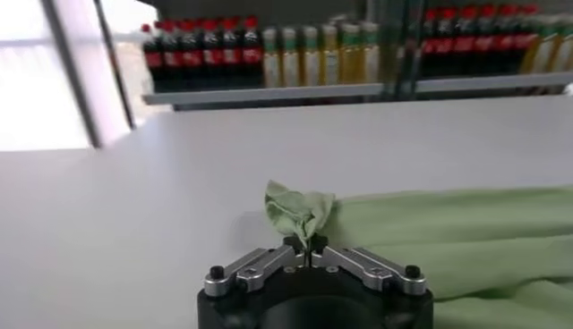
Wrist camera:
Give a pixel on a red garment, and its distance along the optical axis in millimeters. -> Not visible
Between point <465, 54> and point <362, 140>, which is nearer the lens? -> Point <362, 140>
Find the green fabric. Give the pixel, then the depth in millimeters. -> <457, 236>, 251 millimetres
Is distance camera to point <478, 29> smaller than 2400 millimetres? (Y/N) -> Y
